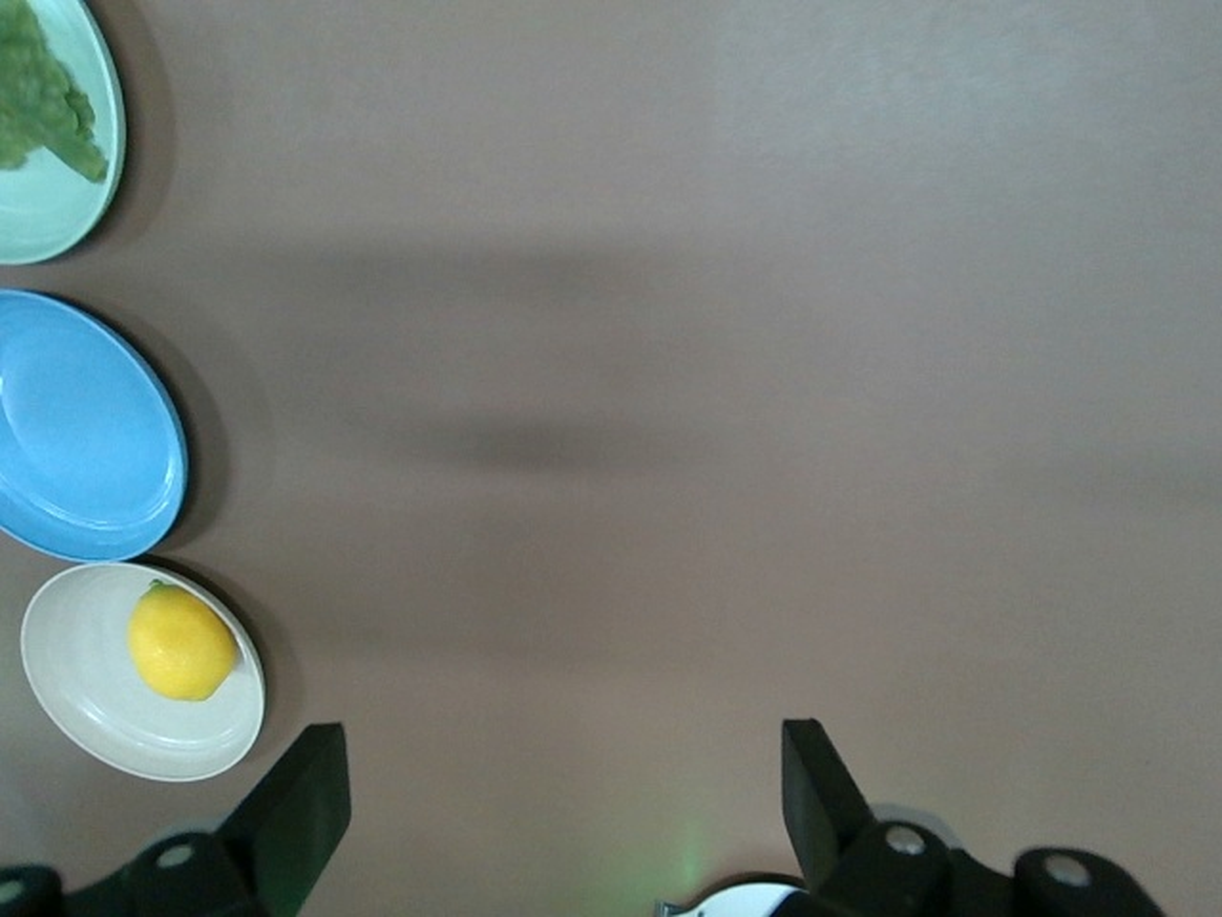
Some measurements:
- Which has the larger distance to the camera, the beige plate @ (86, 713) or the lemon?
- The beige plate is more distant.
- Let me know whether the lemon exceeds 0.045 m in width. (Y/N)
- Y
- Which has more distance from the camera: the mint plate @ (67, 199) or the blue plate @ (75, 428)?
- Probably the blue plate.
